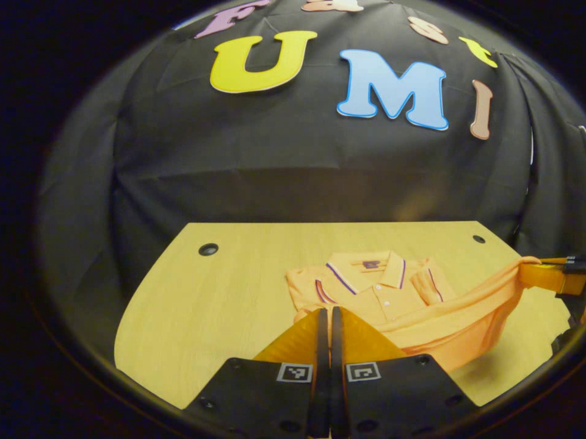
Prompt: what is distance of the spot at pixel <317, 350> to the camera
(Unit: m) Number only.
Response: 0.082

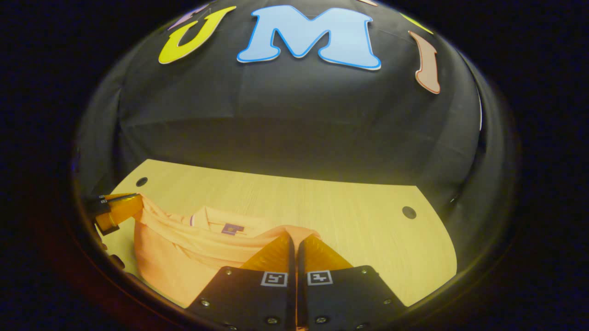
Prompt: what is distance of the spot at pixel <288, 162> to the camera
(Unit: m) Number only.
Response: 0.384

